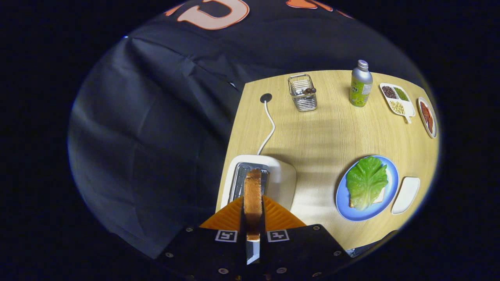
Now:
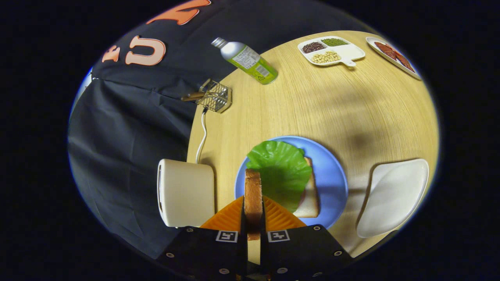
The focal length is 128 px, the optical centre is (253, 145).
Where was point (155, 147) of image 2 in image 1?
[174, 124]
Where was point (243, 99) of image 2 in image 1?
[332, 108]
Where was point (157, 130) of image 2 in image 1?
[178, 104]
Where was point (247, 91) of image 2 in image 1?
[335, 103]
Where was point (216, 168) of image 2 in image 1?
[297, 168]
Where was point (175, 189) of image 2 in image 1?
[282, 196]
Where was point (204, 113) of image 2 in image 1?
[265, 101]
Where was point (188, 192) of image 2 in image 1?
[287, 197]
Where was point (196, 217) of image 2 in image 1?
hidden
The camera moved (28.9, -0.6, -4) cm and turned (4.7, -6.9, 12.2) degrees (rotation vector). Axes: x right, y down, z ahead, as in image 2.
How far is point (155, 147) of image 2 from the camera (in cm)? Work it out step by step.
In image 1: (174, 124)
Lens distortion: too large to triangulate
Depth ≈ 67.0 cm
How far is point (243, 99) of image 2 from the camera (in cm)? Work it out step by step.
In image 1: (332, 108)
Lens distortion: too large to triangulate
Depth ≈ 35.9 cm
